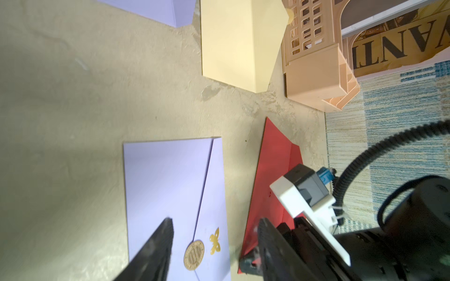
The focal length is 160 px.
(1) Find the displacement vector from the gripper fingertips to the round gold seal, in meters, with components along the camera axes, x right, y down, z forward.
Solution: (-0.024, 0.063, 0.067)
